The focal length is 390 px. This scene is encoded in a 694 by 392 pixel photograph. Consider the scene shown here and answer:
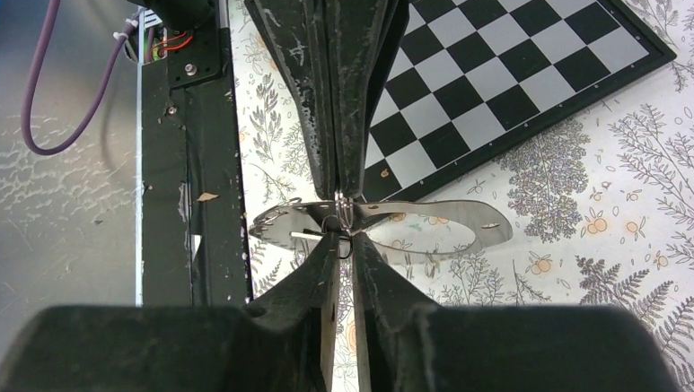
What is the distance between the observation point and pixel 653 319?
306mm

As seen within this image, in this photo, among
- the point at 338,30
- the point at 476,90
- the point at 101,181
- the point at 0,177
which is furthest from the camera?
the point at 0,177

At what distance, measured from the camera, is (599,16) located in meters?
0.359

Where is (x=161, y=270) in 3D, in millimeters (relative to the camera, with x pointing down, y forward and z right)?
(79, 411, -197)

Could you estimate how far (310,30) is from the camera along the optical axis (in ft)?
0.343

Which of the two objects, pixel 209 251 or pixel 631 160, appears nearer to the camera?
pixel 631 160

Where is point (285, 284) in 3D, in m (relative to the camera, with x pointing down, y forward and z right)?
(0.021, 0.094, -0.015)

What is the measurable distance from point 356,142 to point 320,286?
0.163 feet

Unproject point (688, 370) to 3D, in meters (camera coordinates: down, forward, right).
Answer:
(0.133, 0.293, 0.260)

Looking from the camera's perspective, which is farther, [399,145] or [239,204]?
[239,204]

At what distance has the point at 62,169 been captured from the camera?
0.479m

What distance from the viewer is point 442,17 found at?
0.395m

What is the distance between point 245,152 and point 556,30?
0.336 meters

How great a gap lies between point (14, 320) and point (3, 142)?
0.243 meters

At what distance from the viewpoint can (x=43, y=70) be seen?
0.535 m

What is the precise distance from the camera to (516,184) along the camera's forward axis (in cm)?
35.7

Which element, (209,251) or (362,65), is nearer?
(362,65)

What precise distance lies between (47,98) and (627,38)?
0.683 meters

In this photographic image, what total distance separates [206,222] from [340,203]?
0.317 m

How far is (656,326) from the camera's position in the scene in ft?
1.000

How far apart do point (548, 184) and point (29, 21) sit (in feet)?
2.400

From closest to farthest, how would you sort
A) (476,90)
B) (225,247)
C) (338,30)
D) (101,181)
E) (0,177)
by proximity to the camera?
(338,30)
(476,90)
(225,247)
(101,181)
(0,177)

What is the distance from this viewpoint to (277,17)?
103 millimetres
